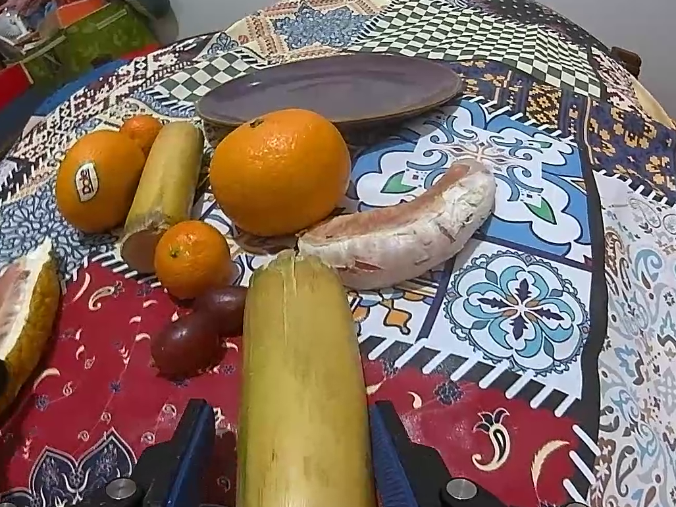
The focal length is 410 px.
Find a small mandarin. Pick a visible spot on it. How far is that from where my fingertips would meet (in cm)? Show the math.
Where the fingertips would meet: pixel (290, 425), depth: about 12.9 cm
Small mandarin: pixel (191, 257), depth: about 16.2 cm
Ahead = object depth - fingertip depth = 16.2 - 12.9 = 3.3 cm
Right of the fingertips: about -4.0 cm
Down from the fingertips: about -5.9 cm
Straight-line distance = sqrt(ahead^2 + right^2 + down^2) = sqrt(3.3^2 + (-4.0)^2 + (-5.9)^2) = 7.9 cm
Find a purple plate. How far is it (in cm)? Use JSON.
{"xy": [330, 88], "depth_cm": 28.6}
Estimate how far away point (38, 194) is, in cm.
25.8
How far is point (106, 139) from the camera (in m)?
0.200
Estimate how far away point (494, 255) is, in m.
0.157
